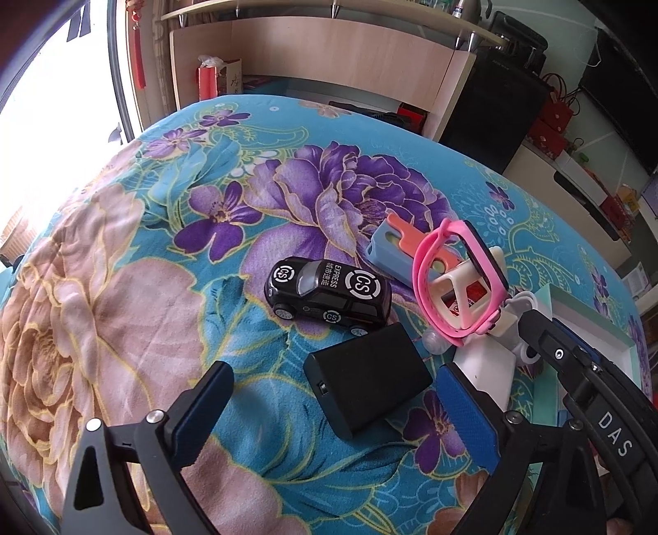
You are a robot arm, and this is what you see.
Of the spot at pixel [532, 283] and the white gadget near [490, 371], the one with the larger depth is the spot at pixel [532, 283].
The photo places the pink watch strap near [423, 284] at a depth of 14 centimetres.
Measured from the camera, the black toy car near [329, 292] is 13 centimetres away.
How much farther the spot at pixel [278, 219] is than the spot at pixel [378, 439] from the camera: 6 centimetres.
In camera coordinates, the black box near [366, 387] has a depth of 10 centimetres.
